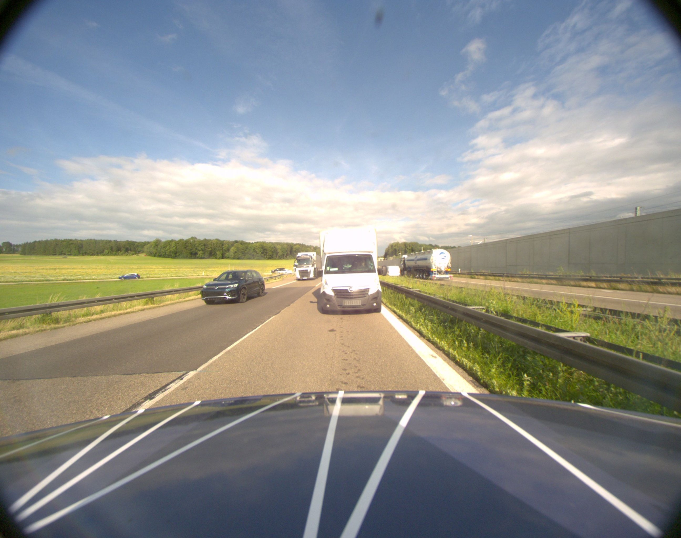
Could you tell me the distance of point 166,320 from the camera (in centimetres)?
860

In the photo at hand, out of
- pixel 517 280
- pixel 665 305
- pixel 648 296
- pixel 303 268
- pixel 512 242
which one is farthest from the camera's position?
pixel 512 242

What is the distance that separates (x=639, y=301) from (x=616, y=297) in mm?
1842

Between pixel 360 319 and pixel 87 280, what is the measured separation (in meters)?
71.9

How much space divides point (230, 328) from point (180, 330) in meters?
1.44

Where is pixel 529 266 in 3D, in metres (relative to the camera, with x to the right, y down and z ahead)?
(25.17, -0.72, 32.12)

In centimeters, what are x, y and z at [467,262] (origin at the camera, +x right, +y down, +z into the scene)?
(2525, -184, 4818)

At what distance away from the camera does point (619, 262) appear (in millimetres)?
21623

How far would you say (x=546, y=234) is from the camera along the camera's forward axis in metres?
29.4

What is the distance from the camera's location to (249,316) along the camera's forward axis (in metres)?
8.80

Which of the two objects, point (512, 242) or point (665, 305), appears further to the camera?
point (512, 242)

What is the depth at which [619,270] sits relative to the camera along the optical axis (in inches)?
852

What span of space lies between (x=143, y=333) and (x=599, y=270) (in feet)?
115

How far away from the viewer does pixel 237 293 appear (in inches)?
443

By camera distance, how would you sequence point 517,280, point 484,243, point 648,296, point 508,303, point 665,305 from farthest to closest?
point 484,243 > point 517,280 > point 648,296 > point 665,305 > point 508,303

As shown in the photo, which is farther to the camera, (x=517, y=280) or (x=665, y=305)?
(x=517, y=280)

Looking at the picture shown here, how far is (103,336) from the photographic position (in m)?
6.64

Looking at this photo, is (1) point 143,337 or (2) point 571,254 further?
(2) point 571,254

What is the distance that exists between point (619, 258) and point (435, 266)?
15569 millimetres

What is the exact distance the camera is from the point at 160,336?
640cm

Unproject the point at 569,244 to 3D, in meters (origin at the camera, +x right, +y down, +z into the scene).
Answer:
(25.14, -3.01, 26.45)

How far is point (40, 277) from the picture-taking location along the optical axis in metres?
57.5

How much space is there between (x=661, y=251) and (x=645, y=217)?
301cm
